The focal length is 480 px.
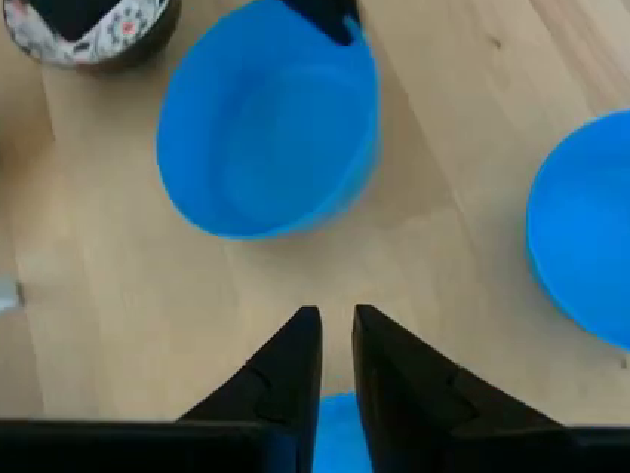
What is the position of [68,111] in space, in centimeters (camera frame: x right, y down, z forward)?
(-17.5, -8.9, 33.4)

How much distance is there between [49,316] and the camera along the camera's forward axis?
0.987 ft

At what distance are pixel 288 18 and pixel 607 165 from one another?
0.583 ft

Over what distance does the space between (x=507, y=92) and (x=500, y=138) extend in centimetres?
3.0

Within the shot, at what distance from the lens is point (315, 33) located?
240mm

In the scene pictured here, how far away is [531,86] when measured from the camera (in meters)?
0.296

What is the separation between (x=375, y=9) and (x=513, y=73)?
9.8 centimetres

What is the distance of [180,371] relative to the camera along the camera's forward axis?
0.283 m

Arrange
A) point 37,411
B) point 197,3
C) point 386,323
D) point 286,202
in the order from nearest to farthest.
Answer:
1. point 386,323
2. point 286,202
3. point 37,411
4. point 197,3

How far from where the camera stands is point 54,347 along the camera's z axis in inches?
11.64

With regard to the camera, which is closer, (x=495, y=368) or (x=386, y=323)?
(x=386, y=323)

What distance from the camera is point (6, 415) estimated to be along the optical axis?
29.0 centimetres

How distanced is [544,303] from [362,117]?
0.470 feet

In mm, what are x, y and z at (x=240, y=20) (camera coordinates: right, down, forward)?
(-38, -111, 246)

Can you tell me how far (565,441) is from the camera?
3.8 cm

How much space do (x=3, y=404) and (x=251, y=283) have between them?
177 mm

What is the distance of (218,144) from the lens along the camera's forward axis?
0.893 feet

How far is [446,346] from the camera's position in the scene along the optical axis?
26.8 centimetres

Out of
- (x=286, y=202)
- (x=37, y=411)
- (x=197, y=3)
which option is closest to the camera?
(x=286, y=202)

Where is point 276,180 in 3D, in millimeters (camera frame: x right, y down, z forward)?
(-21, -30, 255)

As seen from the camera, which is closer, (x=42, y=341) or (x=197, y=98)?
(x=197, y=98)

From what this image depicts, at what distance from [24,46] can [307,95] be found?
0.582 feet

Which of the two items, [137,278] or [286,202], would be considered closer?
[286,202]
